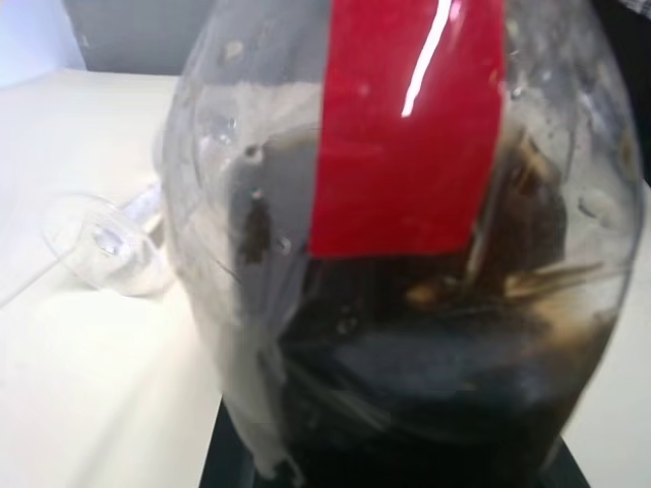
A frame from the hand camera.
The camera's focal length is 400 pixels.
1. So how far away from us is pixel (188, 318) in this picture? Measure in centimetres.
20.9
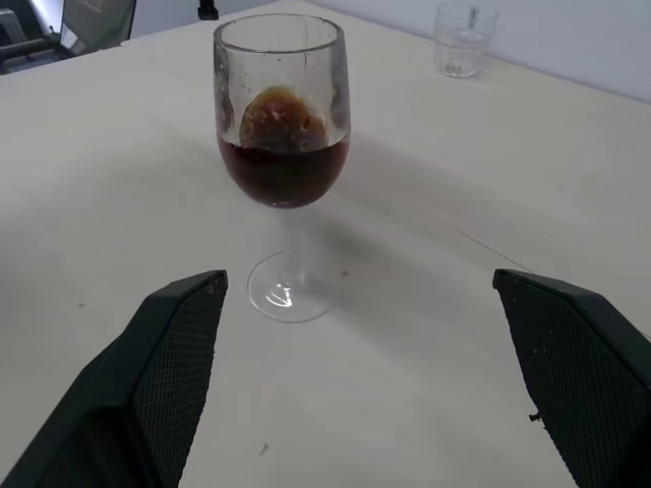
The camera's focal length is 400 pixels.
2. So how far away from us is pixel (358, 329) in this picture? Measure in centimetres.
27.6
